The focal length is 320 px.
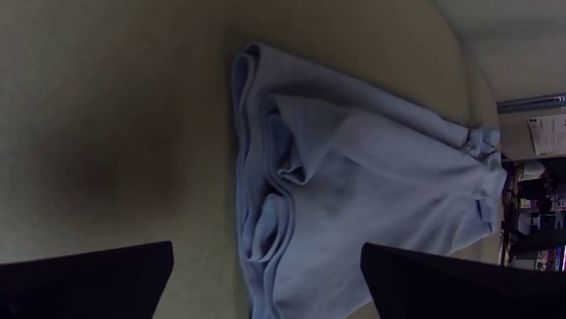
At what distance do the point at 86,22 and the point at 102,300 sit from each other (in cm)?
12.6

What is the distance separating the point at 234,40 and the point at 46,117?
112mm

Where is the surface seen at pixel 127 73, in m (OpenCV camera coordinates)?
(-0.071, -0.040, 0.132)

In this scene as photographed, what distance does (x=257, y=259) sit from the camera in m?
0.16

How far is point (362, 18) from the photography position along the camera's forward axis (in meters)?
0.28

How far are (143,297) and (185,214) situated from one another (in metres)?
0.07

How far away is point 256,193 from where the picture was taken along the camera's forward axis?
0.548 ft

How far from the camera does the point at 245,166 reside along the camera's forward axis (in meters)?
0.17

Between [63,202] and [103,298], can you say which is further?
[63,202]

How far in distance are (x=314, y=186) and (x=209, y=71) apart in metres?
0.09

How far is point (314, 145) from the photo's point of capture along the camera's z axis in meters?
0.18

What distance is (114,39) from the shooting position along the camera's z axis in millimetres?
128

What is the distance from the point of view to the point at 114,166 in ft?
0.41

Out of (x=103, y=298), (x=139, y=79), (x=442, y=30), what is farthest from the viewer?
(x=442, y=30)

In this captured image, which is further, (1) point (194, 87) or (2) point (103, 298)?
(1) point (194, 87)

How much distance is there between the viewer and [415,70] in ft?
1.16

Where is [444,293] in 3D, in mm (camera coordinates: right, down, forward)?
(37, 30, 61)

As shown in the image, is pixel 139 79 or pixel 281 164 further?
pixel 281 164

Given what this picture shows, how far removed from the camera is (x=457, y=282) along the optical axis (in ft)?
0.19

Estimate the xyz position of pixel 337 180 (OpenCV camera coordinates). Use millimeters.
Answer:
(35, 14, 203)

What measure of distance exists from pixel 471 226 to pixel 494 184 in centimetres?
11.9

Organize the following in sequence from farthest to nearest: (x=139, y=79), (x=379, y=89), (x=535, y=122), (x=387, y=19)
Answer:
(x=535, y=122) → (x=387, y=19) → (x=379, y=89) → (x=139, y=79)

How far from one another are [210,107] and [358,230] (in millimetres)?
134
